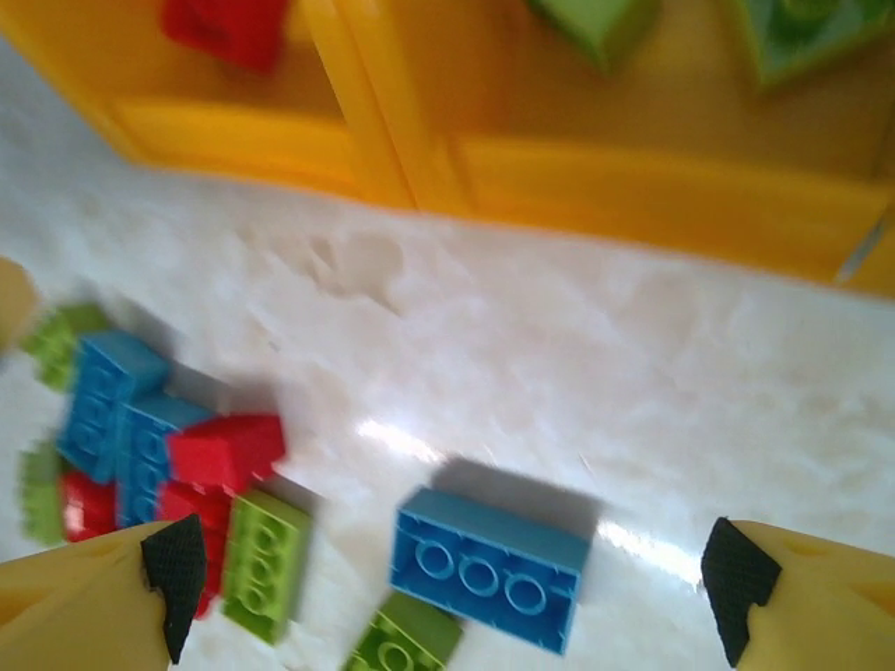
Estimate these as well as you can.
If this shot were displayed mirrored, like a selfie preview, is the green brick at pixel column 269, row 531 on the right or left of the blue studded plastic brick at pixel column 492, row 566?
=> Right.
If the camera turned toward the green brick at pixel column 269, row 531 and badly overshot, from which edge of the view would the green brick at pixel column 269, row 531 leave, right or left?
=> Right.
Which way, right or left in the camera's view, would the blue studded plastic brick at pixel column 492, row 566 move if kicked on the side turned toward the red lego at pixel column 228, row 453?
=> Right.
